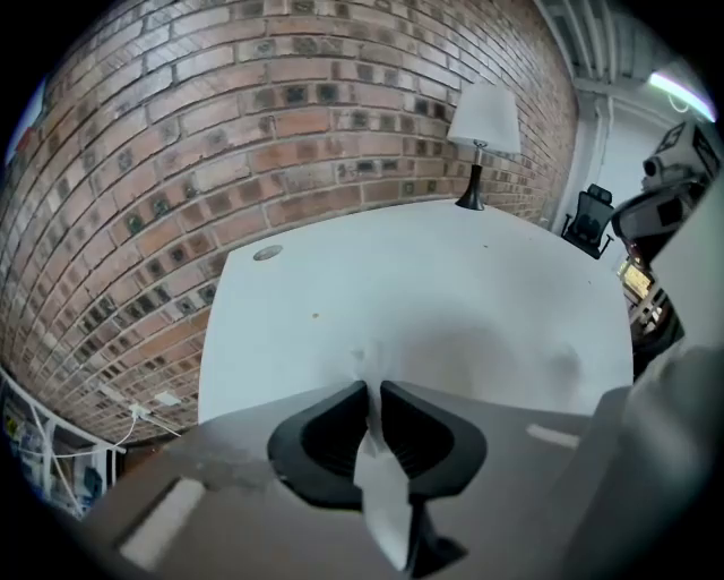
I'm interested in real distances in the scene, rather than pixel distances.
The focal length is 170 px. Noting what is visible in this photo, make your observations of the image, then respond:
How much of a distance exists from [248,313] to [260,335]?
0.046 m

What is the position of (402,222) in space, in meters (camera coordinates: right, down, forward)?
(0.079, -0.165, 0.360)

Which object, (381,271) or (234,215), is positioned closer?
(381,271)

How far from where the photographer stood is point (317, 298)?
7.62 inches

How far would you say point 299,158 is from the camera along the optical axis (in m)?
0.290

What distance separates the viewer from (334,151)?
1.025 feet

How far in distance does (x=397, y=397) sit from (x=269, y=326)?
0.145 meters

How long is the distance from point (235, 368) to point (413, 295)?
0.197 metres

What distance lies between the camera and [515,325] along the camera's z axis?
0.479 ft

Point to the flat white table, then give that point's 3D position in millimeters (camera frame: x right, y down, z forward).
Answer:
[430, 283], at (78, -16, 201)

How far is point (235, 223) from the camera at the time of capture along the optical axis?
30.2cm

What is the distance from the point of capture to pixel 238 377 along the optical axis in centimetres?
12.3

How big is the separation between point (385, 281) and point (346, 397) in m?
0.148

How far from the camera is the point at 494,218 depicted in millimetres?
399

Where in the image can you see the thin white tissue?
(382, 486)

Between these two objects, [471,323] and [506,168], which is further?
[506,168]

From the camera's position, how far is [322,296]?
19.6 cm

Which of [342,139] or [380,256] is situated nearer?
[380,256]

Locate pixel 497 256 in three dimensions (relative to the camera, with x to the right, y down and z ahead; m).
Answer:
(0.220, -0.068, 0.244)
